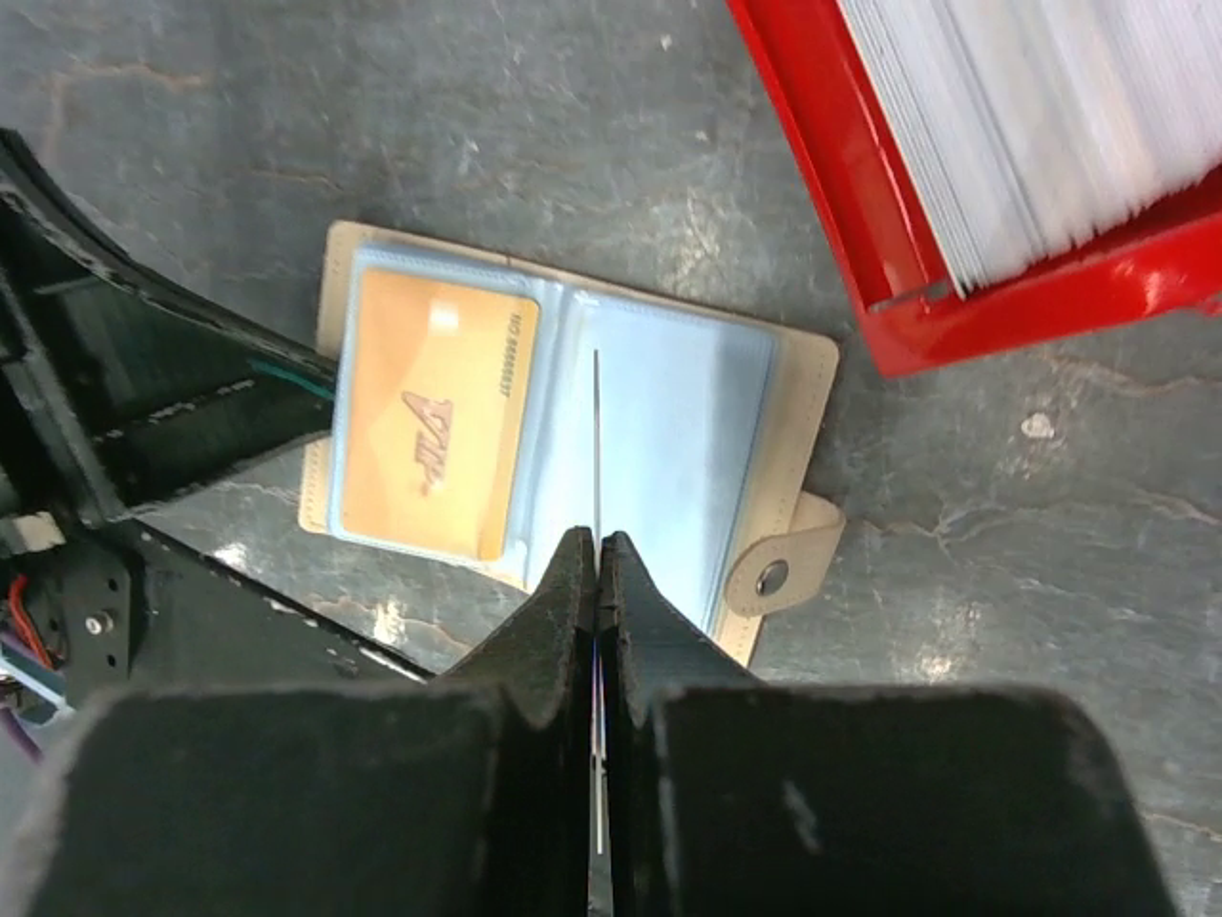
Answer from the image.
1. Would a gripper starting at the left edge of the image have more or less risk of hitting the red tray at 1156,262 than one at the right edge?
less
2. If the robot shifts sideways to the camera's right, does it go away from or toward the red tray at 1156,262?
toward
